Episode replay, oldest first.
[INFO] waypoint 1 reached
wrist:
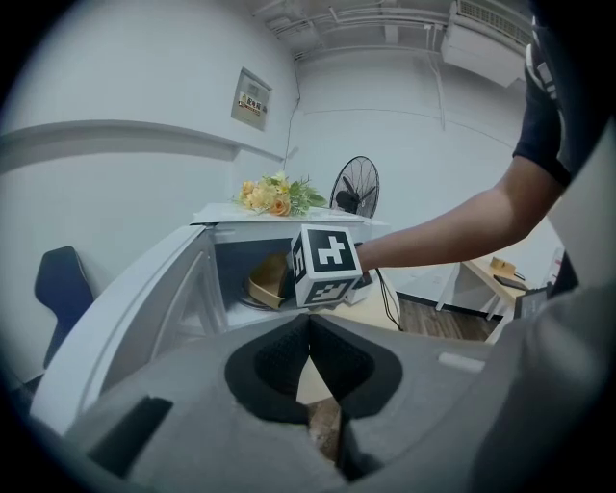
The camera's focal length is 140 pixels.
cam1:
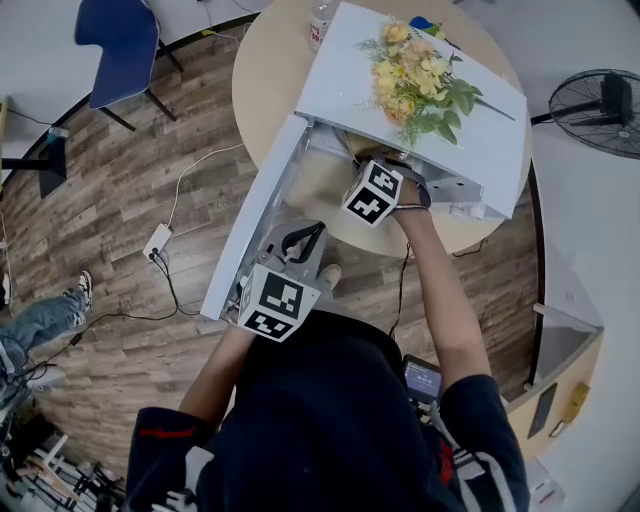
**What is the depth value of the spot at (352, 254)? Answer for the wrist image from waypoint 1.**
0.5 ft

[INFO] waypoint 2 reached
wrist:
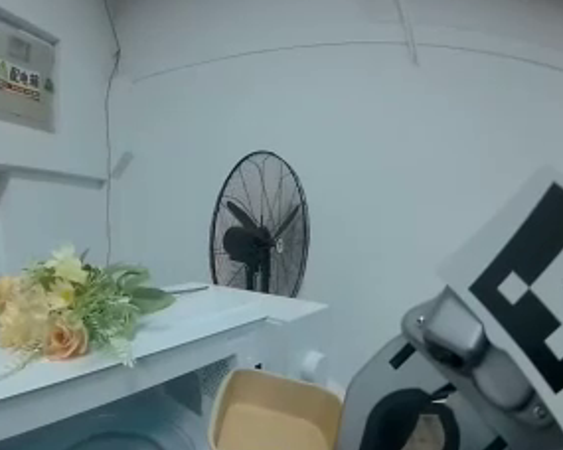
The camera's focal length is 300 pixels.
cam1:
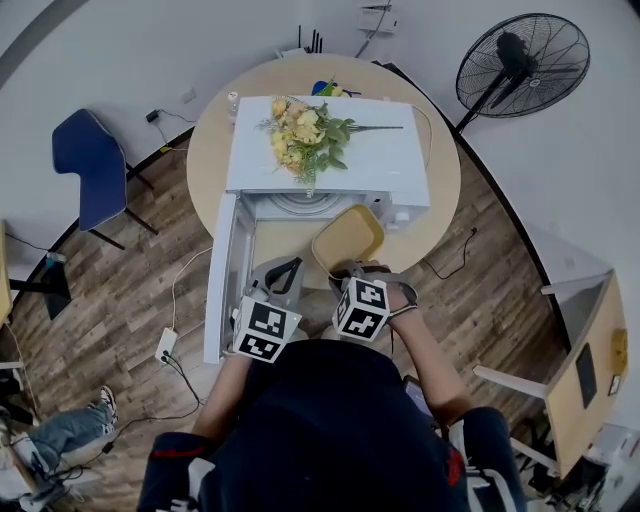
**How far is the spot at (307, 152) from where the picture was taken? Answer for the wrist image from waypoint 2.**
5.5 ft

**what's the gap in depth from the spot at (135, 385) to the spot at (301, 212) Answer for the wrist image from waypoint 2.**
4.6 ft

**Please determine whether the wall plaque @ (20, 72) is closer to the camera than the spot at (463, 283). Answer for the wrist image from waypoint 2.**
no

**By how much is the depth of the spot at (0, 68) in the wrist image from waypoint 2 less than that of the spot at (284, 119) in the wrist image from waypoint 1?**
1.6 ft

